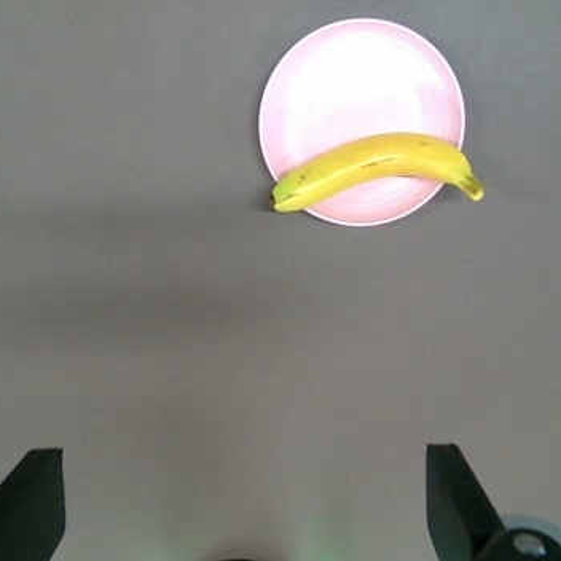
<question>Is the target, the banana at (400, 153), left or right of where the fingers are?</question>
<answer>right</answer>
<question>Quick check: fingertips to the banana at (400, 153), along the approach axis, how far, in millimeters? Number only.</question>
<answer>421</answer>
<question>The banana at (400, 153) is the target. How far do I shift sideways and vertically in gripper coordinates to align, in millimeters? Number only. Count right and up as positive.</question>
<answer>(121, 84)</answer>
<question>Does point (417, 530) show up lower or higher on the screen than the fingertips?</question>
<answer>lower</answer>
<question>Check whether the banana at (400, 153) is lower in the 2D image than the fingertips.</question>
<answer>no</answer>
